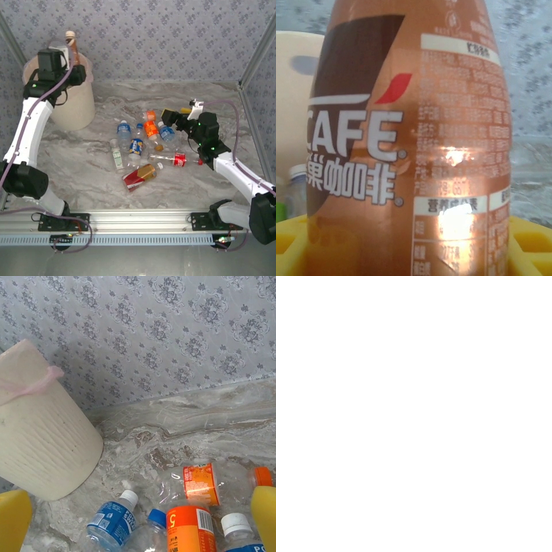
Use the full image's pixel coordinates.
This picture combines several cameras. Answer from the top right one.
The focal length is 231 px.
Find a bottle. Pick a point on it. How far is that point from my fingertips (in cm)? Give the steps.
Where the fingertips would meet: at (402, 222), depth ≈ 9.3 cm
Bottle: at (408, 142), depth ≈ 5.3 cm
Ahead = object depth - fingertip depth = 5.3 - 9.3 = -4.0 cm
Right of the fingertips ≈ 0.1 cm
Down from the fingertips ≈ -3.4 cm
Total distance = sqrt(ahead^2 + right^2 + down^2) = sqrt((-4.0)^2 + 0.1^2 + (-3.4)^2) = 5.3 cm
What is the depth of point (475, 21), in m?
0.06
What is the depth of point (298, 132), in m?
0.33
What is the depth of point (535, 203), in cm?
49.0
